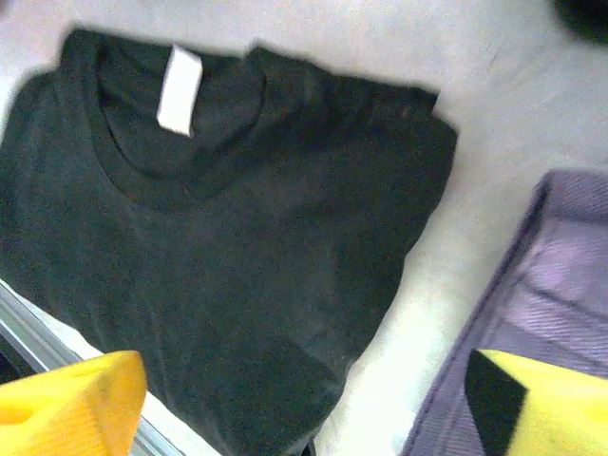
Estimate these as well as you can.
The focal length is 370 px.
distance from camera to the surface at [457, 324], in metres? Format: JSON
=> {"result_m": 0.166}
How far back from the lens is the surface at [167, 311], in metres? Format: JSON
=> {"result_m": 0.229}
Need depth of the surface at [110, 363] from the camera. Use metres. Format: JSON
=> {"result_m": 0.082}
